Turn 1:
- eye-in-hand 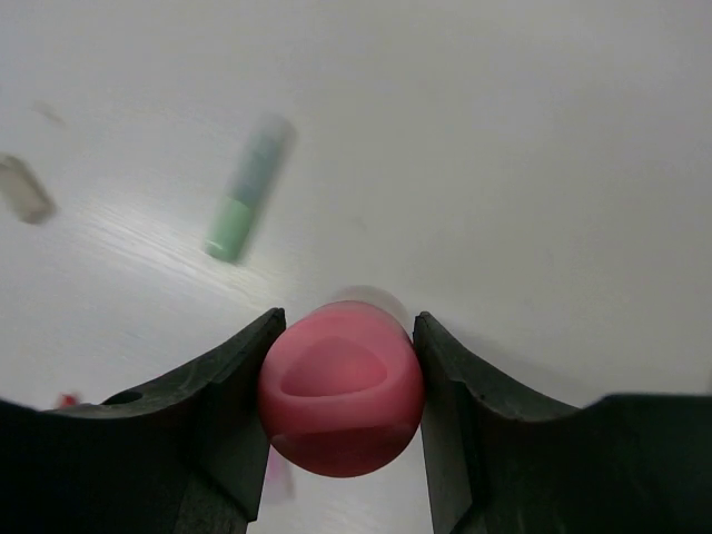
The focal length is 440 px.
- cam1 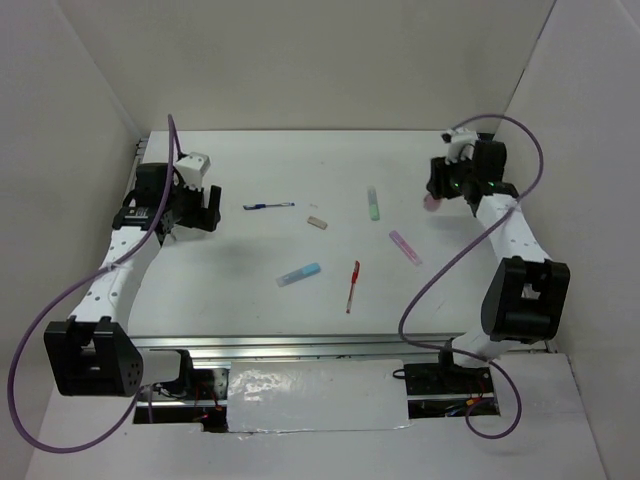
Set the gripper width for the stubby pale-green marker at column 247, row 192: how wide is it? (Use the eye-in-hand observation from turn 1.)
28 mm
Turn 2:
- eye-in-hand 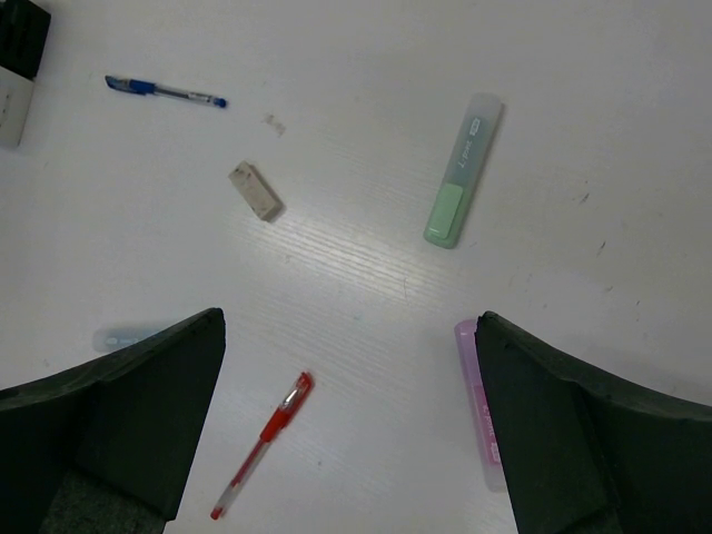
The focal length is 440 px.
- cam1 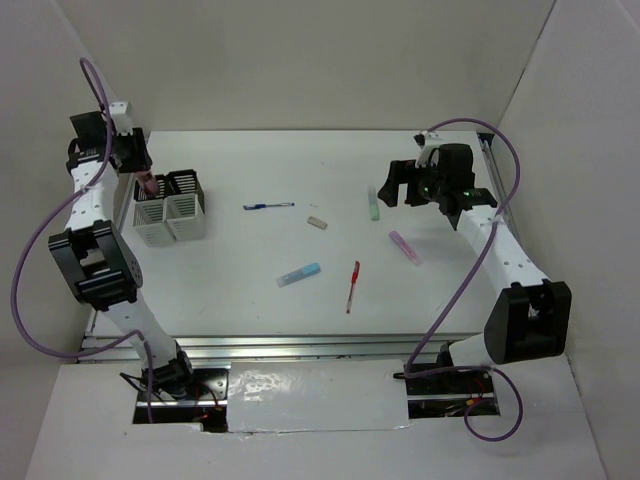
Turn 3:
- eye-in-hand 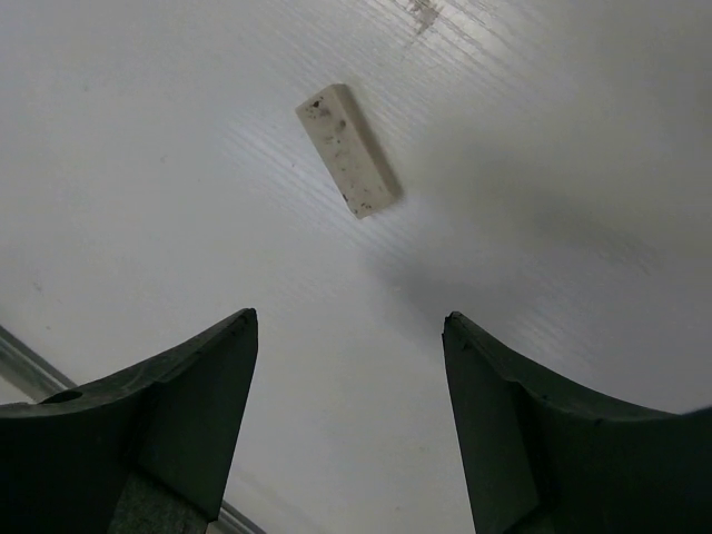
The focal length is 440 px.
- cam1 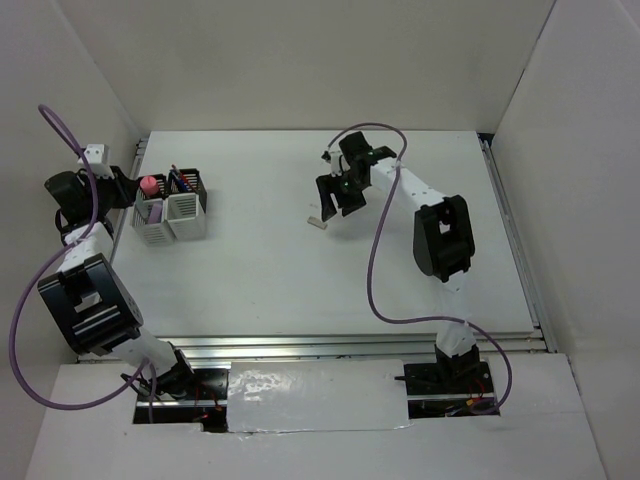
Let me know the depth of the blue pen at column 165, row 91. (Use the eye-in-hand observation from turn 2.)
It's roughly 424 mm from the lens.
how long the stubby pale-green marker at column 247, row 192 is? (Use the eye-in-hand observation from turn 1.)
around 117 mm
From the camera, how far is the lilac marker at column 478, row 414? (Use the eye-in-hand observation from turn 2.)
305 mm or so.
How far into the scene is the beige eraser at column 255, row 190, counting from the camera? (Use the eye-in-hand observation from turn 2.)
About 375 mm.
